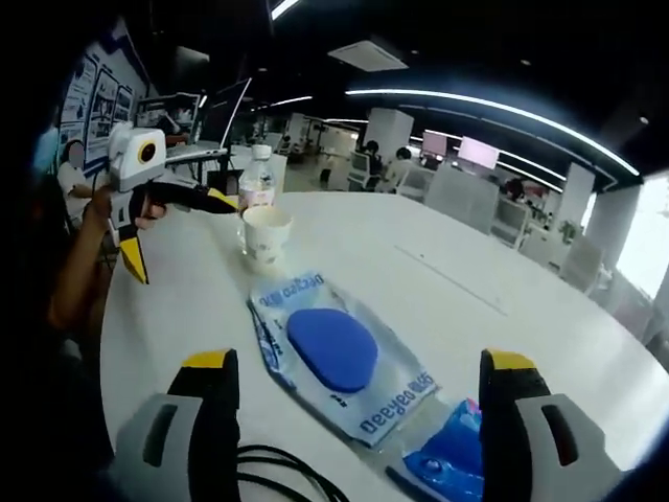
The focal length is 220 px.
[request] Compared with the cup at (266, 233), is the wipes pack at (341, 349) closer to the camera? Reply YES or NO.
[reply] YES
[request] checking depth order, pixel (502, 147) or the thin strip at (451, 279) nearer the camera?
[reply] The thin strip at (451, 279)
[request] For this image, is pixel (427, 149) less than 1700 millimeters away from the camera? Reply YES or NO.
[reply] NO
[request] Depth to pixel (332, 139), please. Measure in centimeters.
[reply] 486.2 centimeters
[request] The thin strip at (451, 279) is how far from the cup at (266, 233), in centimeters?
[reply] 35.8 centimeters
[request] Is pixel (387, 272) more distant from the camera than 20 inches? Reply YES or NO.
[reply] NO
